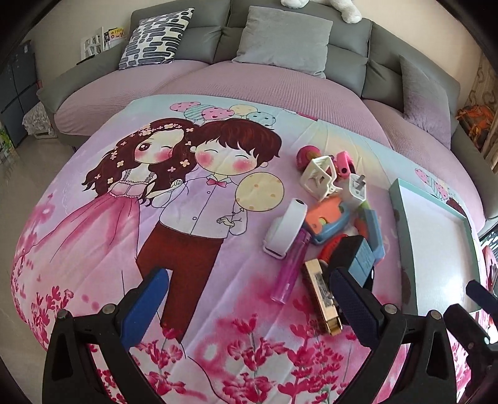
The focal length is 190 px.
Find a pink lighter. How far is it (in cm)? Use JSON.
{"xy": [291, 269], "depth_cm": 17.8}
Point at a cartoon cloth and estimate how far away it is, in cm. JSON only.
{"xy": [193, 217], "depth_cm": 21.1}
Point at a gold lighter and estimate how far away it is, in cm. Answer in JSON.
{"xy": [322, 298], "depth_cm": 15.7}
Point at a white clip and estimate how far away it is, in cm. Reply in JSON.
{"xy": [318, 178], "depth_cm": 23.1}
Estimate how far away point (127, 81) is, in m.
0.537
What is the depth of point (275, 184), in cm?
25.2
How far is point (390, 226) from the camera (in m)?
0.233
